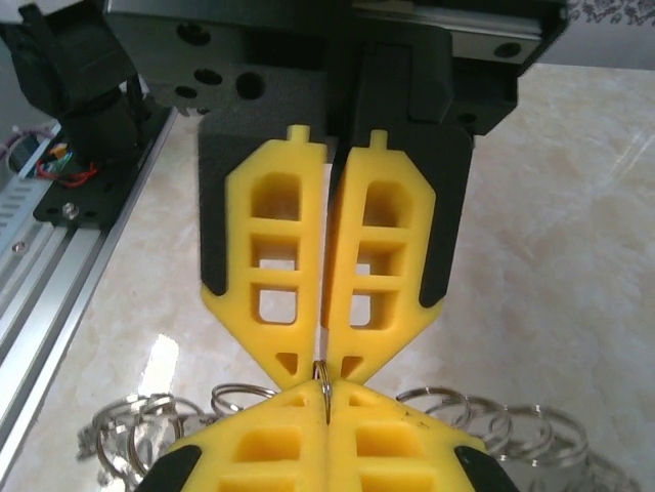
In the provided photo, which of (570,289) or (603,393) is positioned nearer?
(603,393)

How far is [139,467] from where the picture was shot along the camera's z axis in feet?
0.801

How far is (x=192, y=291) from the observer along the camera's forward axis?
0.325 m

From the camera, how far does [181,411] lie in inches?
10.58

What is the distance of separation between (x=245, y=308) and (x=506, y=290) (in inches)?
11.86

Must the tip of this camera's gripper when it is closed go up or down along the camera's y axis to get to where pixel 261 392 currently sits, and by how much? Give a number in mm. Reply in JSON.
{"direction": "down", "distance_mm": 63}

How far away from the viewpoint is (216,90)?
0.323 feet

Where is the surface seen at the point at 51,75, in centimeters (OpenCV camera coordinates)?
(-20.6, -13.0, 29.7)

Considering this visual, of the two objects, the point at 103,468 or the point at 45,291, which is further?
the point at 45,291

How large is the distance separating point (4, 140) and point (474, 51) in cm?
50.3

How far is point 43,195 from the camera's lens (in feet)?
1.248

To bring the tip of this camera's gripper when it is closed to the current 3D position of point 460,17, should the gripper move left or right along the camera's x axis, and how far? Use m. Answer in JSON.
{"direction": "right", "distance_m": 0.029}

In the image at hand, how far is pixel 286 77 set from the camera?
0.275 ft

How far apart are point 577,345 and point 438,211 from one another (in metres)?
0.292

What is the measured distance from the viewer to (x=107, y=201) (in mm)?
366

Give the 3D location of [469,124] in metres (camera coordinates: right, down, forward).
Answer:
(0.041, -0.037, 0.117)

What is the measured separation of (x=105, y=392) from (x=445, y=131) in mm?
288

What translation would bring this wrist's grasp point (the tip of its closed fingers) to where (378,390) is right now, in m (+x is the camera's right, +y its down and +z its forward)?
(0.035, 0.063, 0.190)

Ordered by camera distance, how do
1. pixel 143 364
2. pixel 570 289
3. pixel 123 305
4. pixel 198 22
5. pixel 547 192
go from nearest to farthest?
pixel 198 22, pixel 143 364, pixel 123 305, pixel 570 289, pixel 547 192

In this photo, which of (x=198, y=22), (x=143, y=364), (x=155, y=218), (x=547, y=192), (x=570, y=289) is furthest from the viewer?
(x=547, y=192)

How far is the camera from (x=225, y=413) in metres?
0.270

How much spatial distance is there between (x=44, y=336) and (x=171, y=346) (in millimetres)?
96

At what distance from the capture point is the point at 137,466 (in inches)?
9.58

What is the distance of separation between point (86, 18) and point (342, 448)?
1.175ft

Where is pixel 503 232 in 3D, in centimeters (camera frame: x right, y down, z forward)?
(16.4, -1.7, 37.6)

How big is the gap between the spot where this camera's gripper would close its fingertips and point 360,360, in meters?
0.012

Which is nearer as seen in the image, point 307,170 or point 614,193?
point 307,170
